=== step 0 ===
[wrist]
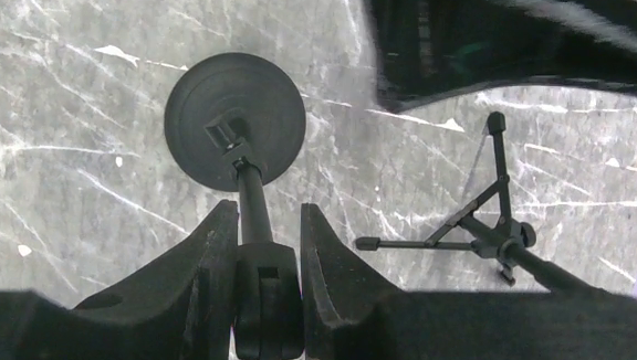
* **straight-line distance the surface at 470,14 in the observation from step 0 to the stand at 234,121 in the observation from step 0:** 274 millimeters.
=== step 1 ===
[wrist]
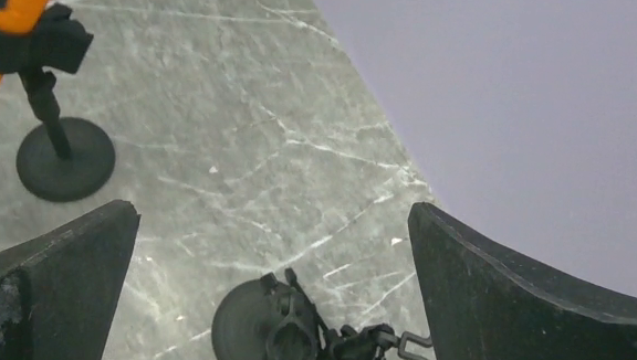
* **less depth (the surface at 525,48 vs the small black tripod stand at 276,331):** The small black tripod stand at 276,331.
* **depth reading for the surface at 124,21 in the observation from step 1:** 669 millimeters.
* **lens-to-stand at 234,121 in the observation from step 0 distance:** 392 millimeters.
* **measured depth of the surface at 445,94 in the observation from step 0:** 169 millimeters.
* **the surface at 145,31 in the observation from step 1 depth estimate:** 671 millimeters.
